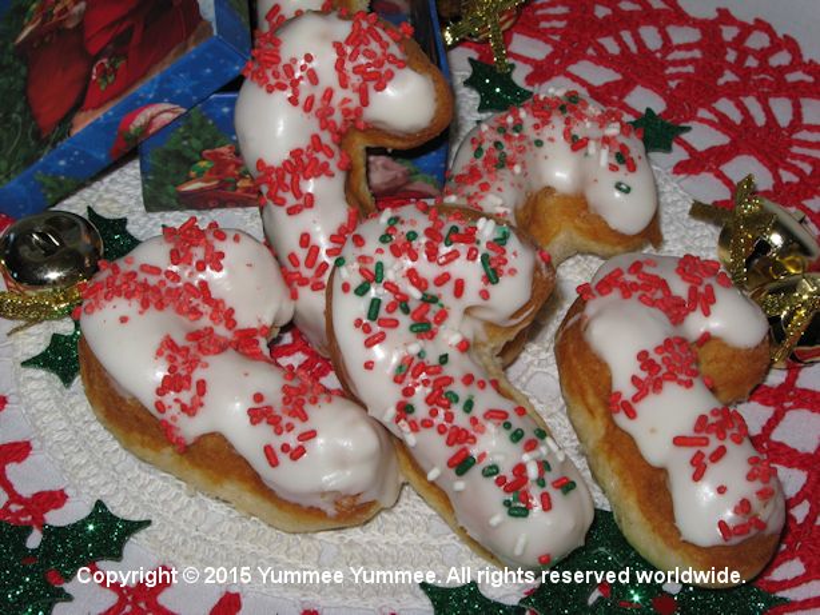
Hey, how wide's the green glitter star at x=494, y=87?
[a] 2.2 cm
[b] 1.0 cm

[a]

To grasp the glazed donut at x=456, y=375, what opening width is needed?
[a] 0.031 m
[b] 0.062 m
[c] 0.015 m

[b]

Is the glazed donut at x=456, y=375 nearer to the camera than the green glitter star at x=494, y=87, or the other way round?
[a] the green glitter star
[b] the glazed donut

[b]

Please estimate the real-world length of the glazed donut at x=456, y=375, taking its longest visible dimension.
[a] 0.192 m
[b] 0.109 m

[b]

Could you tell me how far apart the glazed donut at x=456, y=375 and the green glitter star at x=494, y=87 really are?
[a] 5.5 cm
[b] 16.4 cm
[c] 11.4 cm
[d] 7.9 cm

[b]

